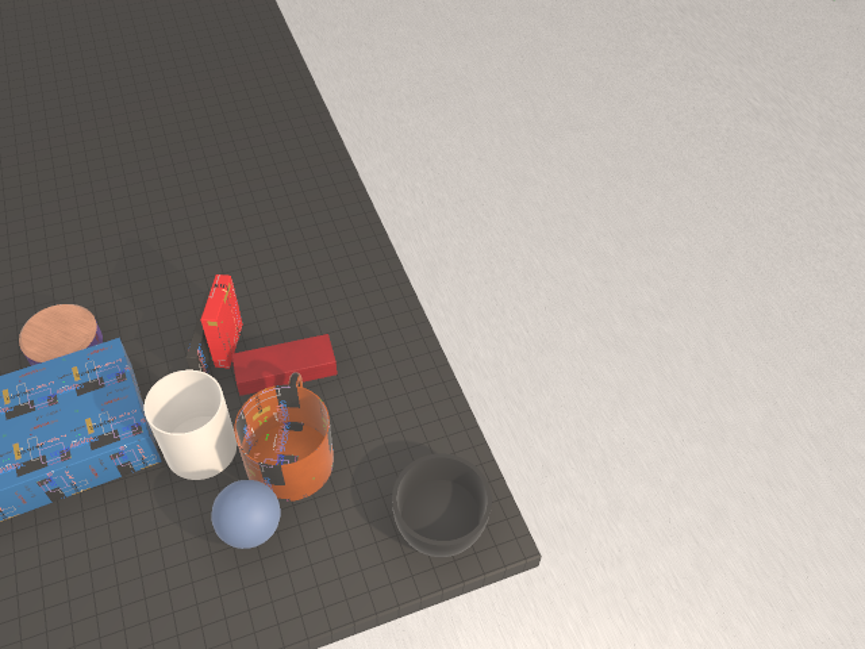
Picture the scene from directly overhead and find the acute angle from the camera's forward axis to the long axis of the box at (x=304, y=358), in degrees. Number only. 71
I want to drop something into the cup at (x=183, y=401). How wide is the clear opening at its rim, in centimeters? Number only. 7.3
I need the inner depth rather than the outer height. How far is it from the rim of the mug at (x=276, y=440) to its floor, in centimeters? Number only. 7.6
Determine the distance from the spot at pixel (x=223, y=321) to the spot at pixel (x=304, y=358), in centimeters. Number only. 10.0
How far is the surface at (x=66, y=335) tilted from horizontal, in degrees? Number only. 0
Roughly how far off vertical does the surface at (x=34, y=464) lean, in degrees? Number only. 90
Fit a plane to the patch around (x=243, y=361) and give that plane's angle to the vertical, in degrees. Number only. 90
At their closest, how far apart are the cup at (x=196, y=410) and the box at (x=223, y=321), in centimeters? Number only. 6.8
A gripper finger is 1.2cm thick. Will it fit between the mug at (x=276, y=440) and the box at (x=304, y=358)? yes
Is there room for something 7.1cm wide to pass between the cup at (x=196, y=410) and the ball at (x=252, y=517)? no
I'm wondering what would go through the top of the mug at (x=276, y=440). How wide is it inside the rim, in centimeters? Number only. 9.2
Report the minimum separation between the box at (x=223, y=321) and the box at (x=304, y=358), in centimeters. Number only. 0.5
